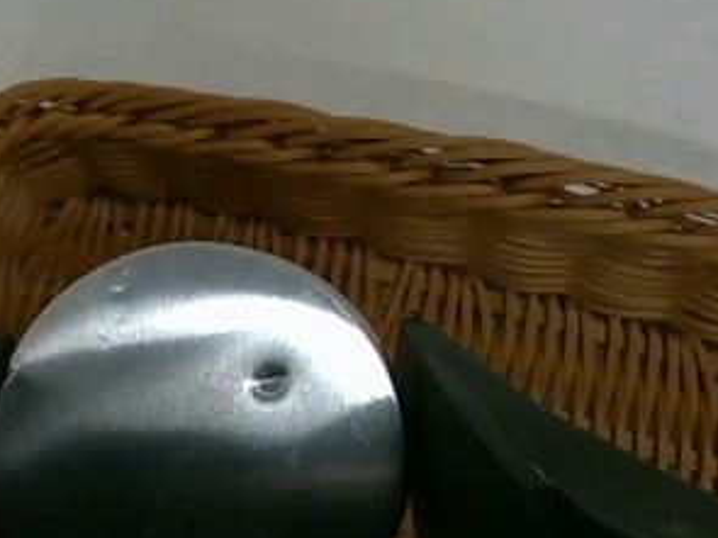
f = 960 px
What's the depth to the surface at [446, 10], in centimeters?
About 30.9 centimeters
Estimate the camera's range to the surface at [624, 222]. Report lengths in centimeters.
About 23.7 centimeters
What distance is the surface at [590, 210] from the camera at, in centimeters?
About 23.8 centimeters
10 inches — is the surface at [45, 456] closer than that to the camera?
Yes
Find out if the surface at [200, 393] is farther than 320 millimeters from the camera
No
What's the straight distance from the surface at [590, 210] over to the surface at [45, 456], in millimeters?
About 153 millimeters
